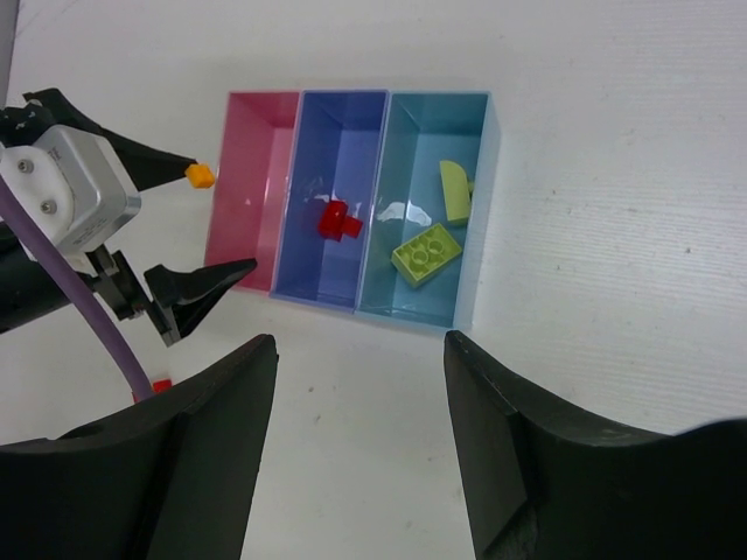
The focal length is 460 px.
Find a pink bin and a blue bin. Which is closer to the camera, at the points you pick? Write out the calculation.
Pink bin: at (260, 119), depth ≈ 42.9 cm
Blue bin: at (432, 127), depth ≈ 39.0 cm
Compare the depths: 39.0 < 42.9
Closer to the camera: blue bin
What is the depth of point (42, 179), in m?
0.19
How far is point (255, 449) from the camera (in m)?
0.12
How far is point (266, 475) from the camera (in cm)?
44.4
